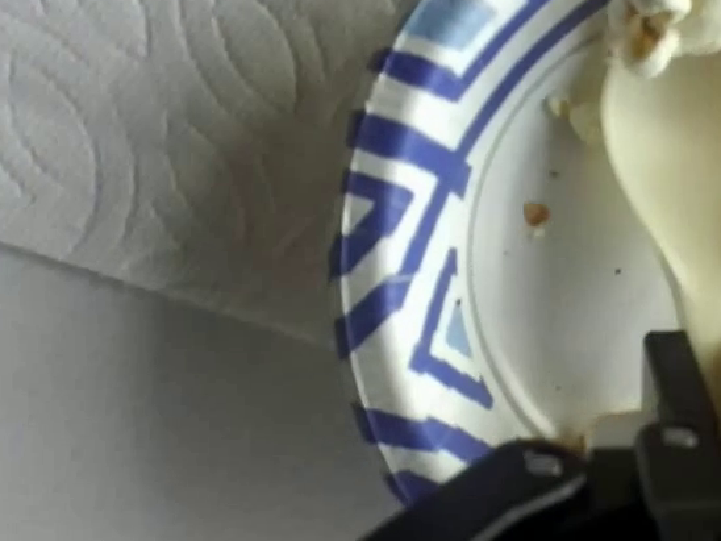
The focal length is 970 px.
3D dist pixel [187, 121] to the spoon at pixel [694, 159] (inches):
3.7
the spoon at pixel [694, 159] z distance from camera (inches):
6.7
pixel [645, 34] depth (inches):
6.4
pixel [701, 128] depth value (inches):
6.7
